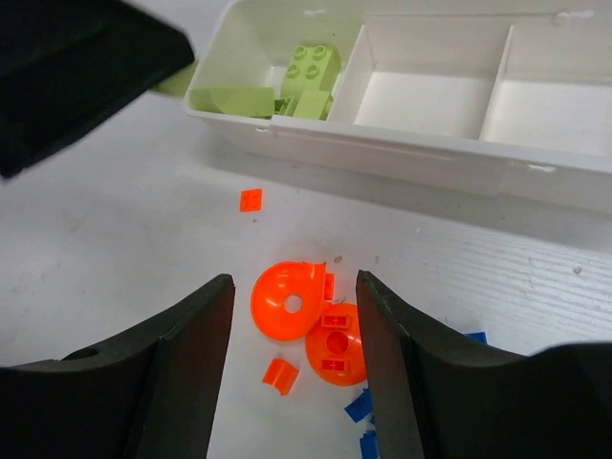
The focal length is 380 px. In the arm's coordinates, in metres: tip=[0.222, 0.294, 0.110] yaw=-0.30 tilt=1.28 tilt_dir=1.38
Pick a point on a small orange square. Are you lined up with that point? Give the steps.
Small orange square: at (250, 196)
Where the gripper would land if lowered straight down: (346, 312)
Error right in the image ≈ -0.072 m
Error up in the image ≈ 0.092 m
Image right, in the arm's axes = (cos(yaw), sin(yaw)) = (cos(-0.30), sin(-0.30)) = (0.955, -0.296)
Image up, in the arm's axes = (-sin(yaw), cos(yaw)) = (0.296, 0.955)
Move = error right * image right + error up * image up = -0.072 * (0.955, -0.296) + 0.092 * (0.296, 0.955) = (-0.042, 0.109) m
New position = tip + move = (0.222, 0.294) + (-0.042, 0.109) = (0.180, 0.403) m
Length of the move = sqrt((-0.042)^2 + 0.109^2) = 0.117 m
Lined up (within 0.02 m)? 0.117 >= 0.02, so no
